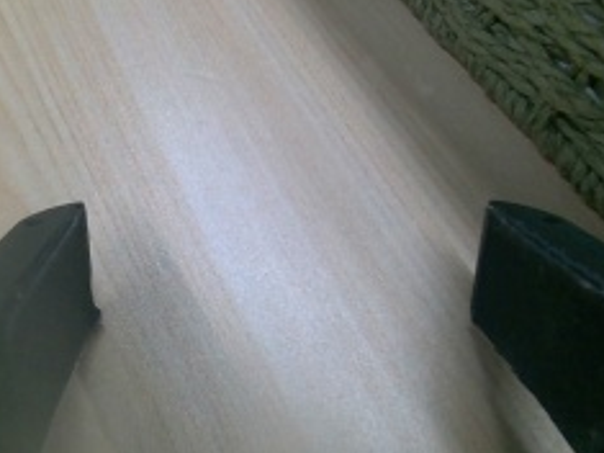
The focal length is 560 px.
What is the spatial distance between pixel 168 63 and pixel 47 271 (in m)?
0.077

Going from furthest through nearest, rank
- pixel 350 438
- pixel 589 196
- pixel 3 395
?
pixel 589 196 > pixel 350 438 > pixel 3 395

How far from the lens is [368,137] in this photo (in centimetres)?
12.5

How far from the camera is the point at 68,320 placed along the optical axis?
76mm

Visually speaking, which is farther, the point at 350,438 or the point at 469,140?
the point at 469,140

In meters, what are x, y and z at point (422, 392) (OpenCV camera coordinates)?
(0.020, 0.028, 0.100)

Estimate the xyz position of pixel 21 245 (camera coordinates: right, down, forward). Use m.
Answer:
(-0.038, 0.003, 0.072)

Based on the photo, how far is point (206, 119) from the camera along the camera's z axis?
124mm

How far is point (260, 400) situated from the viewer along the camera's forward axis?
0.319 ft

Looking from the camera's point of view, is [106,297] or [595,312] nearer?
[595,312]

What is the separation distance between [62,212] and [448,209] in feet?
0.247

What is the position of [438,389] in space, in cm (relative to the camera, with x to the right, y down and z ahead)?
(2.3, 2.8, 10.1)

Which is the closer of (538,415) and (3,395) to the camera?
(3,395)

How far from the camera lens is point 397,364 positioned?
10.2 centimetres

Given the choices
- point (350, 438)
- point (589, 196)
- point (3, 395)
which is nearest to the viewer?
point (3, 395)

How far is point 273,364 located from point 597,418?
0.049 meters

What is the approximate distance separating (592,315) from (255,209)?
64mm

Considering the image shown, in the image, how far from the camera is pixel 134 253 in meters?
0.108

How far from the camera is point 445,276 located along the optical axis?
111 millimetres

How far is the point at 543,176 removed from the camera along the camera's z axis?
12.4cm

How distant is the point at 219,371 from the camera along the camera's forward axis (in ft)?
0.324

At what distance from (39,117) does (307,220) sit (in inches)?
2.58

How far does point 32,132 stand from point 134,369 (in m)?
0.060
